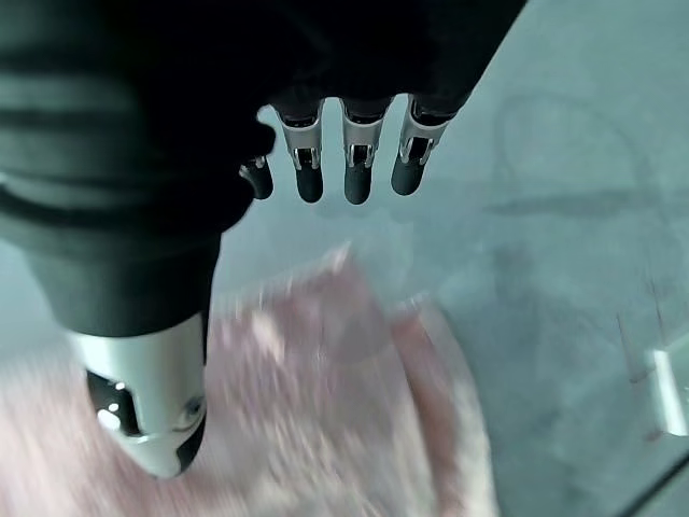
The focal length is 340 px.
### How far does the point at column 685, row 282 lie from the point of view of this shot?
Approximately 33.5 centimetres

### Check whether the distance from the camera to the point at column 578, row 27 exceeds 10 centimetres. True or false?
True

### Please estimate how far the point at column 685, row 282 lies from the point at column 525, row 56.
Approximately 27.8 centimetres

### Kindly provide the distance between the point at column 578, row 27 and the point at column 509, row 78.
Approximately 8.9 centimetres

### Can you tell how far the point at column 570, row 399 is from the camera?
Approximately 29.4 centimetres

